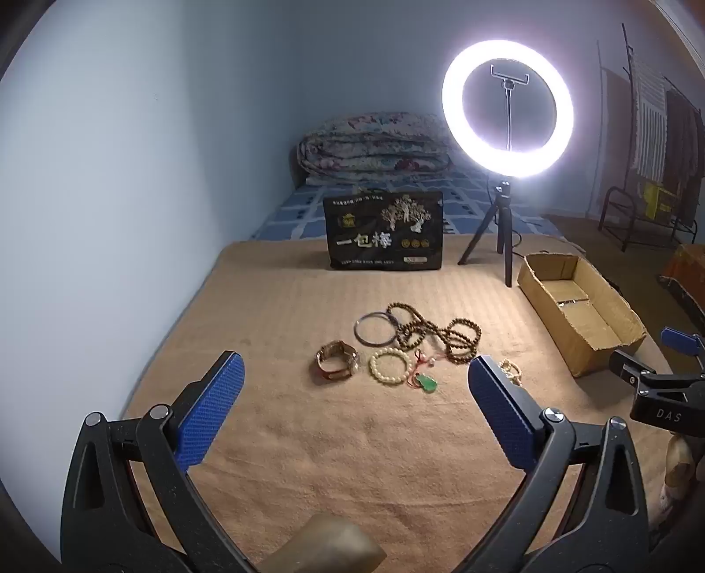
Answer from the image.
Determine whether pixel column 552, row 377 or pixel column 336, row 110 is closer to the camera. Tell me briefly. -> Pixel column 552, row 377 is nearer.
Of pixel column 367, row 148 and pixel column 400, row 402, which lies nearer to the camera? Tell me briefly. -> The closer one is pixel column 400, row 402.
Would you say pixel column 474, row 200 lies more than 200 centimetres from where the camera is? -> No.
